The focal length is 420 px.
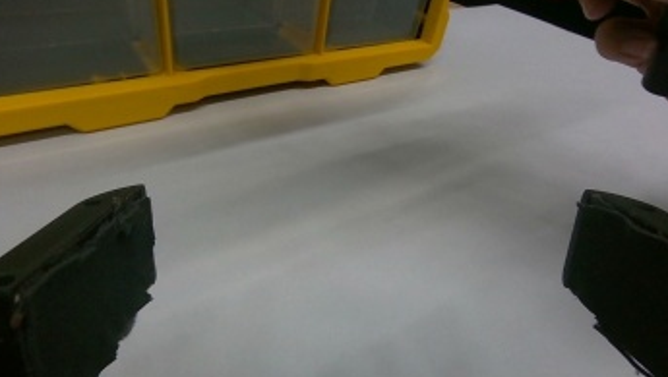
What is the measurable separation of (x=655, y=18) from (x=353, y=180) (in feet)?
0.547

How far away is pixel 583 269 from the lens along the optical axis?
8.1cm

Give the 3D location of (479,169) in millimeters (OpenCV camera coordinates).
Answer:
(99, -13, 289)

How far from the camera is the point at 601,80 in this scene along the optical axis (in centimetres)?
46.1

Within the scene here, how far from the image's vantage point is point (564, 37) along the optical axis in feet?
1.867

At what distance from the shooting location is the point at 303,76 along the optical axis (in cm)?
32.9

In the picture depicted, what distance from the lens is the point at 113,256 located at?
0.067m

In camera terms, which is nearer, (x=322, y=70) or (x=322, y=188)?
(x=322, y=188)

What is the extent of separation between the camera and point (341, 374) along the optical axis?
0.162 meters

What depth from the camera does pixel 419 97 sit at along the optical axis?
36.1cm

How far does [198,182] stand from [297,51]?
147 mm

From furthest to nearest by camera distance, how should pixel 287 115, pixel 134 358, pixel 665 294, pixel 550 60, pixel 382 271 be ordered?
1. pixel 550 60
2. pixel 287 115
3. pixel 382 271
4. pixel 134 358
5. pixel 665 294

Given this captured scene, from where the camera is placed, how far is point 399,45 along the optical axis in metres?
0.383

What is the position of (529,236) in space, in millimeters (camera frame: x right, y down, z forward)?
(111, 28, 242)

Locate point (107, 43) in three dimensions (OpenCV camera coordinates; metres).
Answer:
(-0.135, -0.086, 0.244)

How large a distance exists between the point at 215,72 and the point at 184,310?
0.576 ft

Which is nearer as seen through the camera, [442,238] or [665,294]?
[665,294]

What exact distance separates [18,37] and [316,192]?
18.1 centimetres

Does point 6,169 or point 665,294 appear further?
point 6,169

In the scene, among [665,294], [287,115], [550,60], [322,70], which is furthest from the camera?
[550,60]

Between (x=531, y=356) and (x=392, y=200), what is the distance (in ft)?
0.347

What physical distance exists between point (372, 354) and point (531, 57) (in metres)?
0.437

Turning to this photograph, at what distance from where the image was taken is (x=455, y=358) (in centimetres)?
17.6
